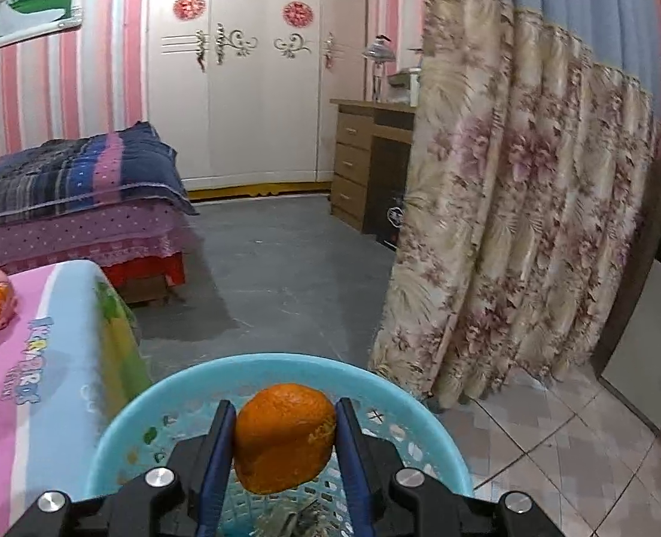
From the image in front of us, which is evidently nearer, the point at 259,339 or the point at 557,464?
the point at 557,464

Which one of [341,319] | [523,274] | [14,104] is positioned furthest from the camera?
[14,104]

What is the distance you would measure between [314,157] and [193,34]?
1278 mm

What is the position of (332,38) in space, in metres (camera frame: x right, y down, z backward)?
(0.074, -1.723, -2.371)

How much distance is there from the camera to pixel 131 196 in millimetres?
968

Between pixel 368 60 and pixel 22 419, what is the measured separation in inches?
118.49

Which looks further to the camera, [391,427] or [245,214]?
[245,214]

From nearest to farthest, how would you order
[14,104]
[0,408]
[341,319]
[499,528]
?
[499,528] < [0,408] < [341,319] < [14,104]

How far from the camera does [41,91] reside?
6.493ft

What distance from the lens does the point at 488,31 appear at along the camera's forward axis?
456 mm

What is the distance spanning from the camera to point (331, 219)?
2260 millimetres

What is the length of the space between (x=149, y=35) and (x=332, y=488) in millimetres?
2544

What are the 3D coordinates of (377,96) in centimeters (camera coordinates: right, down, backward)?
(34.1, -116.7, -230.1)

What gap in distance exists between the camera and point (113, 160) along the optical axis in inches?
39.25

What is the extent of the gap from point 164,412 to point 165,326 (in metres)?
0.990

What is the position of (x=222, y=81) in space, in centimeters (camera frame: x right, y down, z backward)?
(-67.4, -127.3, -216.9)

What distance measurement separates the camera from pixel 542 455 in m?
0.774

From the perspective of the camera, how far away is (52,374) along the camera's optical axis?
0.837 ft

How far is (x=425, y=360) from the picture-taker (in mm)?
732

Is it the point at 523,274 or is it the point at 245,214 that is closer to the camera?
the point at 523,274

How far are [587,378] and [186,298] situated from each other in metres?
1.548

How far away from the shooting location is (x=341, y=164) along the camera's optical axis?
2.155 metres

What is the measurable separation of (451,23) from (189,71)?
209.3cm
